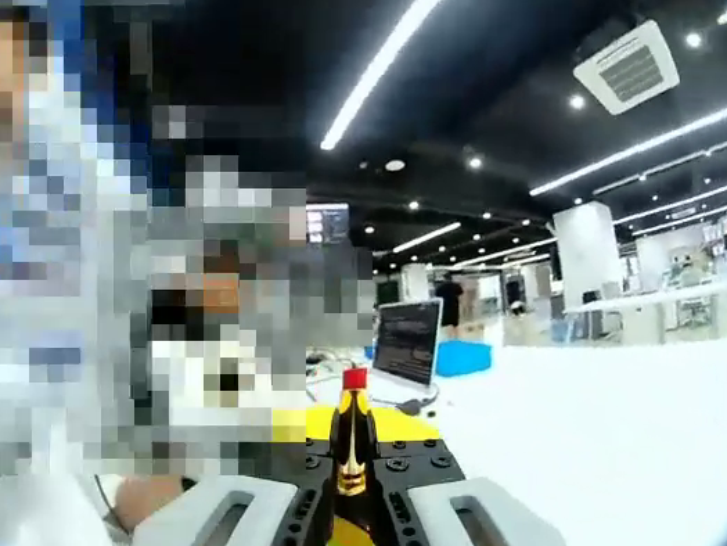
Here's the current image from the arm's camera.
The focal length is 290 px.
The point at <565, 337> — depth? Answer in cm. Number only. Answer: 388.2
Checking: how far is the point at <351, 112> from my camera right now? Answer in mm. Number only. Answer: 2382
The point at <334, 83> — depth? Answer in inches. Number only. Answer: 87.0
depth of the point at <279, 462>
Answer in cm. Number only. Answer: 6.5
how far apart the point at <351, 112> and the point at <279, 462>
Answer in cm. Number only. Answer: 276.6
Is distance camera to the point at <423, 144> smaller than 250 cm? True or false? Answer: false
